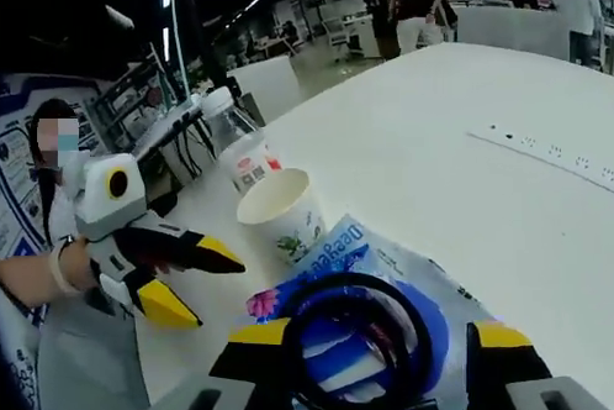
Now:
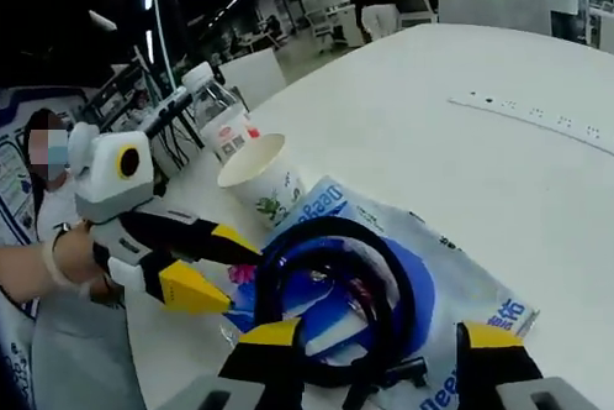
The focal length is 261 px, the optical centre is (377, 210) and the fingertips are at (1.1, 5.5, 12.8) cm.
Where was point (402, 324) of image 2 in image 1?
[419, 367]
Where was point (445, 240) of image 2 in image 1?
[463, 290]
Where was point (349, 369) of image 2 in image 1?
[367, 406]
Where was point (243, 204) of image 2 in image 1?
[263, 239]
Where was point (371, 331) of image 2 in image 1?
[389, 373]
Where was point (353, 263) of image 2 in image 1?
[373, 310]
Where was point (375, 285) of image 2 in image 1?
[394, 331]
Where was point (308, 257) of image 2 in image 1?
[331, 302]
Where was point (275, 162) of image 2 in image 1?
[298, 203]
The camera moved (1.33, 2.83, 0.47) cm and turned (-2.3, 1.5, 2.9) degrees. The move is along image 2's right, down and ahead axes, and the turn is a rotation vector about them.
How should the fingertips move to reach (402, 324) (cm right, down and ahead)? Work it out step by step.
Match in image 1: (419, 367)
Lens distortion: too large to triangulate
Estimated depth ≈ 14.7 cm
Right of the camera ≈ 1.5 cm
Down from the camera ≈ 6.9 cm
From the fingertips = (right, down, depth) - fingertips = (1.5, 6.9, 14.7) - (1.1, 5.5, 12.8) = (0.4, 1.4, 1.9) cm
Would the fingertips close on that exact spot? no
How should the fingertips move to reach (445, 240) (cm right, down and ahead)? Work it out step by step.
Match in image 1: (463, 290)
Lens distortion: too large to triangulate
Estimated depth ≈ 18.4 cm
Right of the camera = (x - centre x) × depth / focal length = (445 - 377) × 18.4 / 261 = 4.8 cm
Down from the camera = (y - centre y) × depth / focal length = (240 - 210) × 18.4 / 261 = 2.1 cm
From the fingertips = (right, down, depth) - fingertips = (4.8, 2.1, 18.4) - (1.1, 5.5, 12.8) = (3.7, -3.4, 5.6) cm
Would the fingertips close on that exact spot? no
